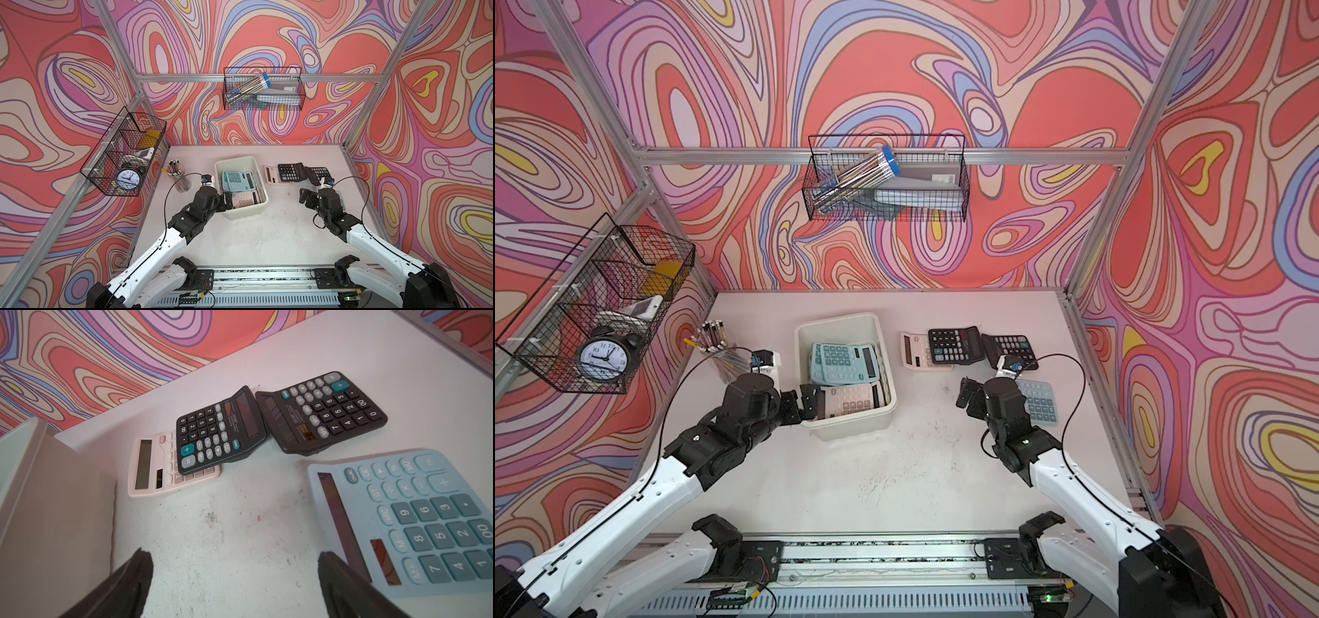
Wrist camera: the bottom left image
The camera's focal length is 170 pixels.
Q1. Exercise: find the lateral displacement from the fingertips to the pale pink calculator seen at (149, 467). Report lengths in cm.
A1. 16 cm to the left to line up with the pale pink calculator seen at (149, 467).

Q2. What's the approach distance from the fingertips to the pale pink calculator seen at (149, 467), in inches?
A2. 8 in in the pointing direction.

